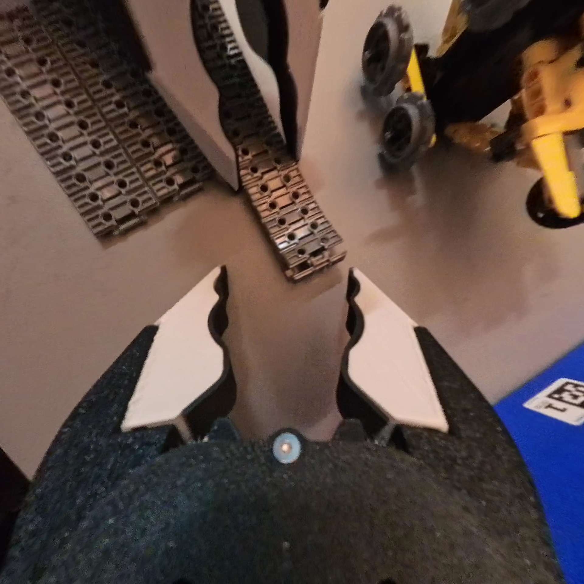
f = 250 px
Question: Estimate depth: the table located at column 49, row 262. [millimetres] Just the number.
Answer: 135

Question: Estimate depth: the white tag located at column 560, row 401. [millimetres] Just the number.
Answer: 164

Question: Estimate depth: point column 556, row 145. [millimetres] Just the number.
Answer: 110

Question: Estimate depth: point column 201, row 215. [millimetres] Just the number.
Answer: 151

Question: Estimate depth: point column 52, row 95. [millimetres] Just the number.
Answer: 131

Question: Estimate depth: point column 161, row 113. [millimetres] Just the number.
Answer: 143

